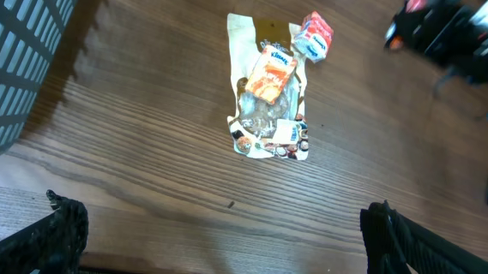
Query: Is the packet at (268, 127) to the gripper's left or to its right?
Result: It's right for the packet at (268, 127).
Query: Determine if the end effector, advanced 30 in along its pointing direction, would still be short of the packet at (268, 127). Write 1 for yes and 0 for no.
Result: 0
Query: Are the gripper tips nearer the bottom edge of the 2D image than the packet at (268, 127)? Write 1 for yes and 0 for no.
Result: 1.
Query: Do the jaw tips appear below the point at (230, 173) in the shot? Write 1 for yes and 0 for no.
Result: 1.
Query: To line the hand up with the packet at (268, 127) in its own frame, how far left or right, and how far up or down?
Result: The gripper should go 2.6 in to the right and 5.0 in down.
